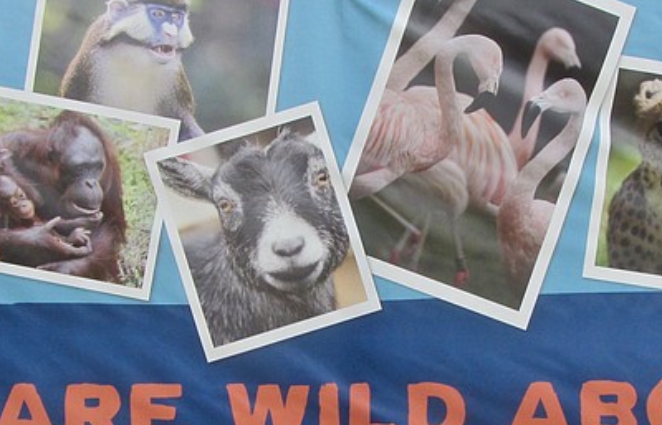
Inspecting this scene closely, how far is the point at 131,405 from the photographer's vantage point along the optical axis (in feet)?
8.50

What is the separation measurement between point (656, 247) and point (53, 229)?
162cm

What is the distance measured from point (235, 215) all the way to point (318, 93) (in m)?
0.39

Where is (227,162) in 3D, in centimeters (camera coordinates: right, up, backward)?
(-27, 13, -261)

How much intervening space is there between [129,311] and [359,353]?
0.62 metres

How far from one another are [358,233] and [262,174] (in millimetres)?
299

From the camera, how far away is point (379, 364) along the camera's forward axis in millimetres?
2612

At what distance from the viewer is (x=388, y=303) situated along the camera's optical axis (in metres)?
2.61

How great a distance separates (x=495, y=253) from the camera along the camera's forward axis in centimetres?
263

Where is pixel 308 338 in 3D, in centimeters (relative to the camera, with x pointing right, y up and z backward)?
(-6, -33, -261)

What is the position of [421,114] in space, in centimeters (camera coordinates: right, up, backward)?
(24, 26, -264)

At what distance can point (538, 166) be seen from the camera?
266cm

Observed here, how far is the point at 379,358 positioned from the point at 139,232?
0.72m

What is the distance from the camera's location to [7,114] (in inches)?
103

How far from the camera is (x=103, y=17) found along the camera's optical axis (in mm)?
2624

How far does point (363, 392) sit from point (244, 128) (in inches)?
30.3

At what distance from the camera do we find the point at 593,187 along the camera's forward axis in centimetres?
268

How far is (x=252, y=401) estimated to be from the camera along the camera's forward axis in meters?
2.61
